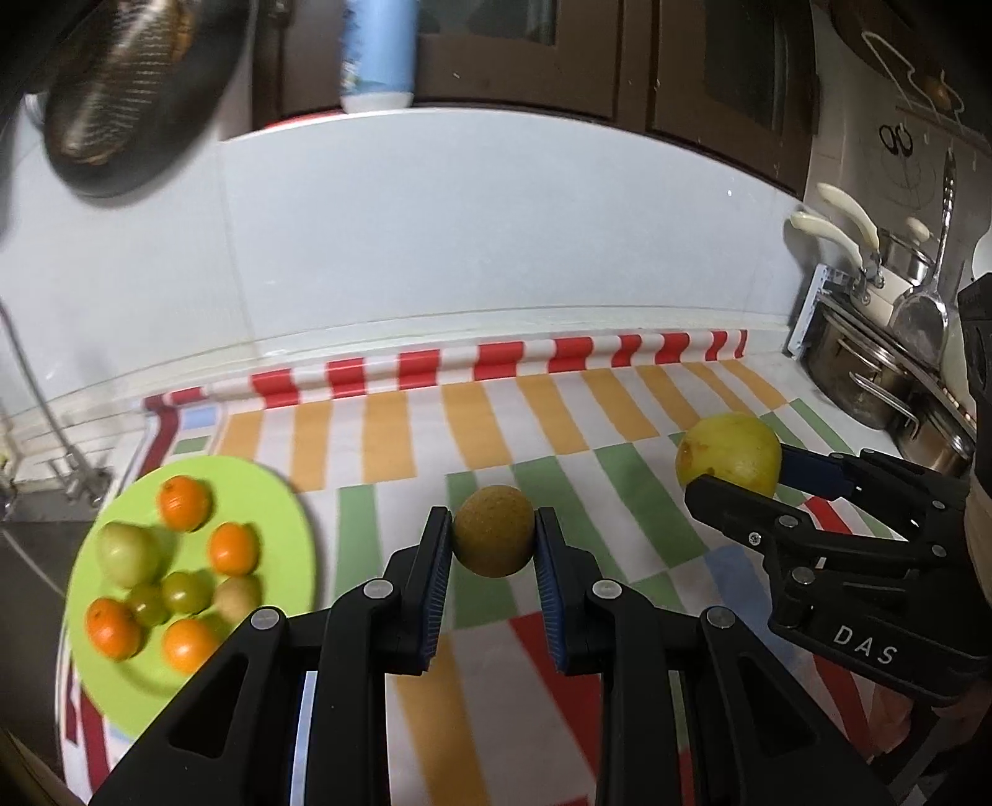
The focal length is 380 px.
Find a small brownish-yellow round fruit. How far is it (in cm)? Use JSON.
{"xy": [494, 521], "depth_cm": 10.9}
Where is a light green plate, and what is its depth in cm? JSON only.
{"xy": [287, 547], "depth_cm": 19.6}
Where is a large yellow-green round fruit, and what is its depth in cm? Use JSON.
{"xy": [731, 446], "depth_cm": 13.2}
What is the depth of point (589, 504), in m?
0.26
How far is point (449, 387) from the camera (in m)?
0.35
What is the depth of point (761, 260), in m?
0.38
